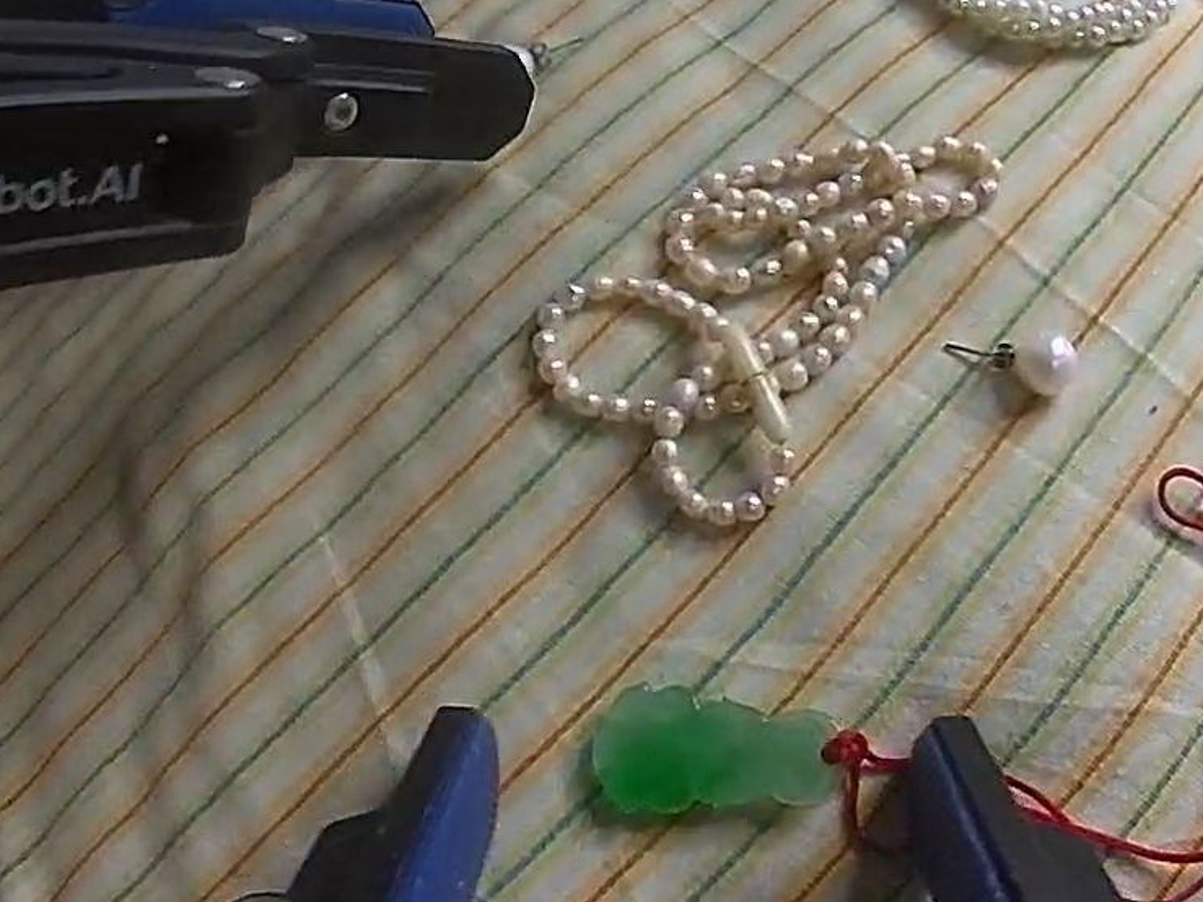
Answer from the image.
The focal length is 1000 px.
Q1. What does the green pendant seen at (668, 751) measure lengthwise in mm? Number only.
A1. 29

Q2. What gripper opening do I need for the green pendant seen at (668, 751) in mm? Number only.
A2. 14

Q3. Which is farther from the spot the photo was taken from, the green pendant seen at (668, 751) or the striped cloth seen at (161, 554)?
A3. striped cloth

